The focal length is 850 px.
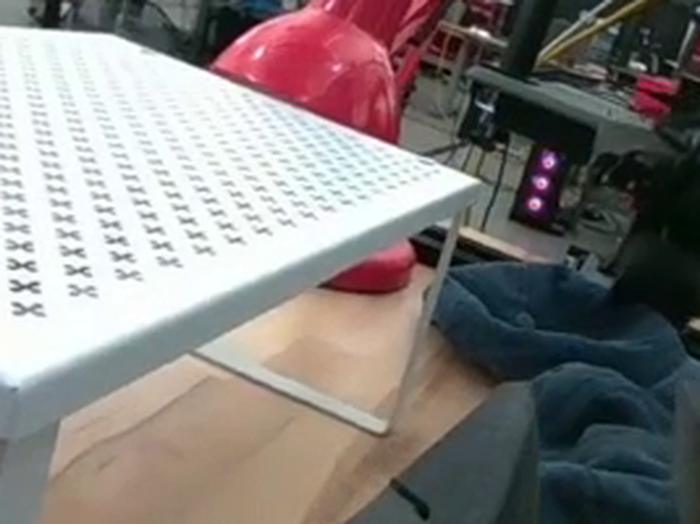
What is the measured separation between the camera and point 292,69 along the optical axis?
0.530 m

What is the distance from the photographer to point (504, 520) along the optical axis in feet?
0.240

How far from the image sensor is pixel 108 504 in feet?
1.343

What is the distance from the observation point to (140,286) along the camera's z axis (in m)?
0.229

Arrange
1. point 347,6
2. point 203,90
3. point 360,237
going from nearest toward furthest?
point 360,237
point 203,90
point 347,6

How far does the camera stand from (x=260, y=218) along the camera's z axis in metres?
0.301

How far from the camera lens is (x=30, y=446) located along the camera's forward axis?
0.192 meters

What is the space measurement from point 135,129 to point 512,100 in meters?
0.663

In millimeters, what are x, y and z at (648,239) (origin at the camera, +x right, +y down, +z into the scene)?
(196, -15, 535)

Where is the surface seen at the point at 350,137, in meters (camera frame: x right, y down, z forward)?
(0.002, -0.064, 0.445)

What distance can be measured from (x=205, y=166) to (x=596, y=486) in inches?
9.15

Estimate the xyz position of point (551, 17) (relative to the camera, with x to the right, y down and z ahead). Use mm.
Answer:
(248, -303, 1021)

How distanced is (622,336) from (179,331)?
378mm

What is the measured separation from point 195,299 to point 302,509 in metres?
0.236

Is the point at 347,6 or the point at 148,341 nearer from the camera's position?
the point at 148,341

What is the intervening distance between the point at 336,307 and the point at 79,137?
36.8 cm

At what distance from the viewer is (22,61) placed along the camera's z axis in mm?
408

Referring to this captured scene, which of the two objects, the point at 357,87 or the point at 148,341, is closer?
the point at 148,341

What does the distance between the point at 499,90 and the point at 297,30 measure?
0.461 meters

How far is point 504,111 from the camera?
3.144 ft

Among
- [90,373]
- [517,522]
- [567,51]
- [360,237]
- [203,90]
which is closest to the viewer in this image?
[517,522]

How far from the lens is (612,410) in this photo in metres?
0.436
